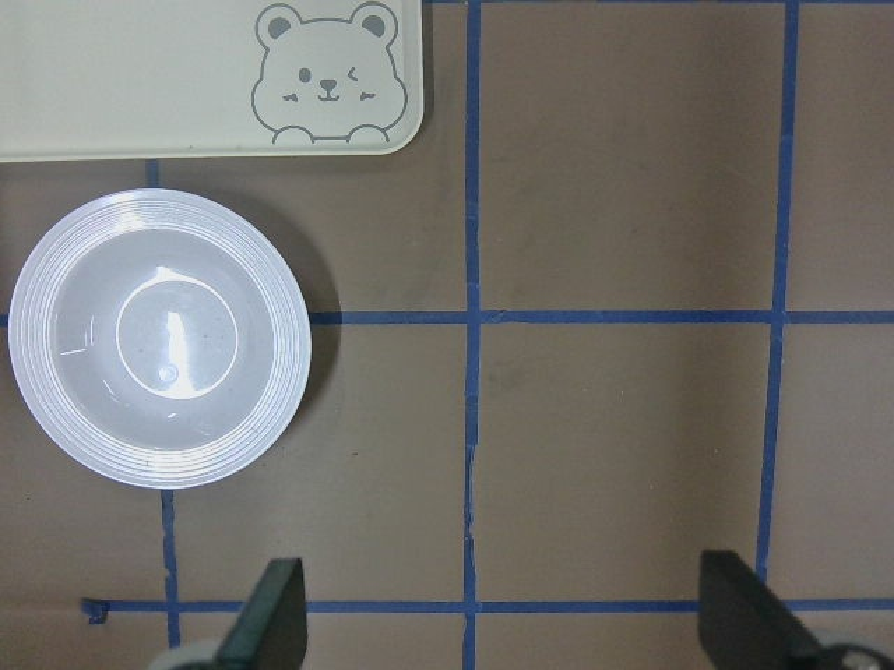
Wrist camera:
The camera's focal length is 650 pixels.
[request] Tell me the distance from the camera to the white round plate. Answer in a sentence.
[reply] Measured from the camera, the white round plate is 49.5 cm away.
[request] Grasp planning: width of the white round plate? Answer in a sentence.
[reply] The physical width of the white round plate comes out to 21.8 cm.
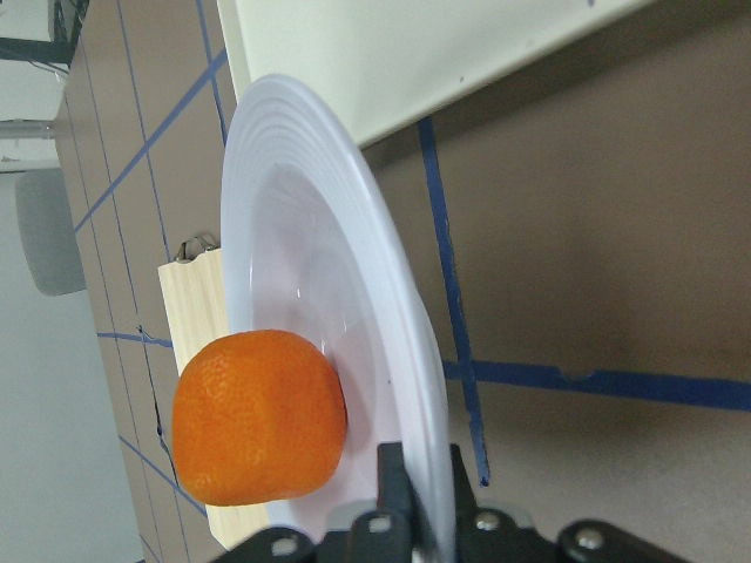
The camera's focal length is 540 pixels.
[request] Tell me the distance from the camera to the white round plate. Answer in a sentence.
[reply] Measured from the camera, the white round plate is 23.5 cm away.
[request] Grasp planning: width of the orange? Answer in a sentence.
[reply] The physical width of the orange comes out to 6.7 cm.
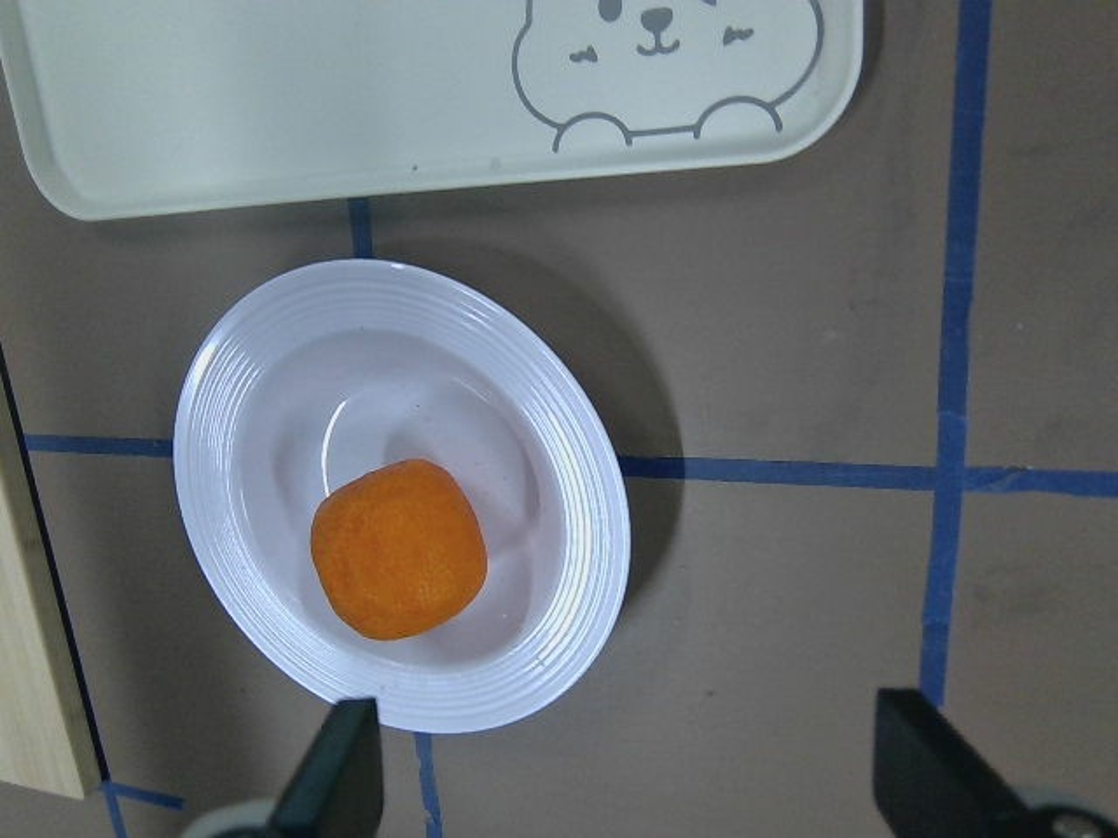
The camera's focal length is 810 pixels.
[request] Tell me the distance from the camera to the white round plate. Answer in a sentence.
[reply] Measured from the camera, the white round plate is 35.5 cm away.
